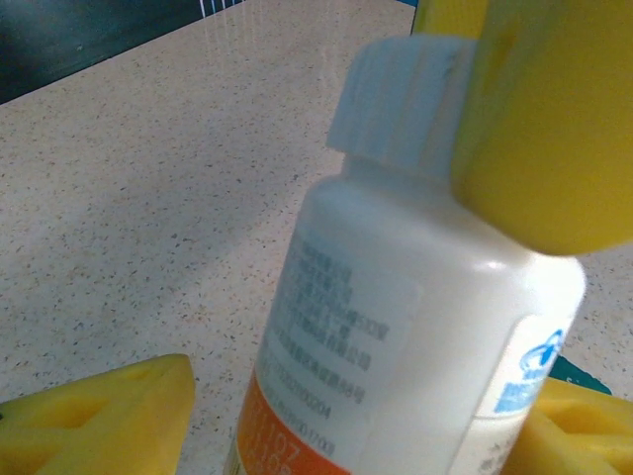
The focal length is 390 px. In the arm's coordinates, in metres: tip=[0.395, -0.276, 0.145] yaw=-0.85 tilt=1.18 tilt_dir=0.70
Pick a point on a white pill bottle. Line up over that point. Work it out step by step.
White pill bottle: pixel (415, 327)
Where the gripper would land: (321, 378)
Gap right in the image: about 0.007 m
Gap up in the image: about -0.016 m, after correcting for the viewing angle (in raw pixels, the point is above the landing spot)
Image right, in the arm's axes = (cos(yaw), sin(yaw)) = (cos(-0.85), sin(-0.85)) = (0.660, -0.751)
Image up, in the arm's axes = (-sin(yaw), cos(yaw)) = (0.751, 0.660)
Move = gap right * image right + gap up * image up = 0.007 * (0.660, -0.751) + (-0.016) * (0.751, 0.660) = (-0.007, -0.016) m
Target = tip + move = (0.395, -0.276) + (-0.007, -0.016) = (0.388, -0.292) m
Distance to move = sqrt((-0.007)^2 + (-0.016)^2) = 0.017 m
Lined up before moving (within 0.02 m)? 0.017 < 0.02, so yes
